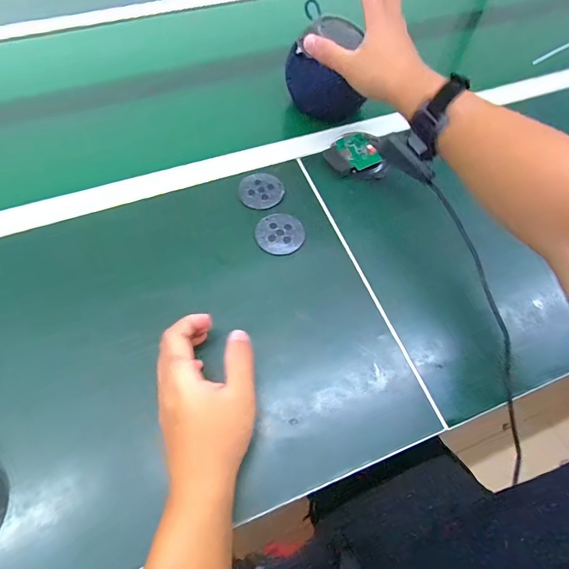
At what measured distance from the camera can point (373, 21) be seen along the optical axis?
0.420m

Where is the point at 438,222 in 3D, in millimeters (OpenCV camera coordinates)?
(184, -74, 447)

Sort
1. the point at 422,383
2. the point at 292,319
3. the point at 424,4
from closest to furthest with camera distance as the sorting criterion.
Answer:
the point at 422,383 < the point at 292,319 < the point at 424,4

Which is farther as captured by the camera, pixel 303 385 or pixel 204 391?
pixel 303 385

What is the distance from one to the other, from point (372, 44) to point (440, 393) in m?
0.392

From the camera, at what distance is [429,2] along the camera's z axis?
1076mm

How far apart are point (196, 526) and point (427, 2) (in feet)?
4.475

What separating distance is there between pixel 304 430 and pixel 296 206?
287 mm

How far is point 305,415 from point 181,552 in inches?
6.20

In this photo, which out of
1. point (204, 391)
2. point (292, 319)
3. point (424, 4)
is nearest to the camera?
point (204, 391)

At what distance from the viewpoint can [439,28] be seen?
3.633 feet

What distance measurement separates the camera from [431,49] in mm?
1172

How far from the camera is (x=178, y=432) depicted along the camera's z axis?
1.015ft

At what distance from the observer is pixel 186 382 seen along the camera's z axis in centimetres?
31.9

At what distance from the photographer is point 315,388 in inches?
15.81

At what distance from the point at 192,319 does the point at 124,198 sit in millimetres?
289

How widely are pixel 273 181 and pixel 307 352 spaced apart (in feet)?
0.802

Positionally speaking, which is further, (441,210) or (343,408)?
(441,210)

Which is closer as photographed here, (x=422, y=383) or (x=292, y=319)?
(x=422, y=383)

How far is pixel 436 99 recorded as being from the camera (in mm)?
382

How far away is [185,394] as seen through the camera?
0.315 m

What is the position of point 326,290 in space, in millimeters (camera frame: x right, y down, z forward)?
(52, 7, 469)

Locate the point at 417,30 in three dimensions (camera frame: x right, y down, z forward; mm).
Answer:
(414, -788, 1161)
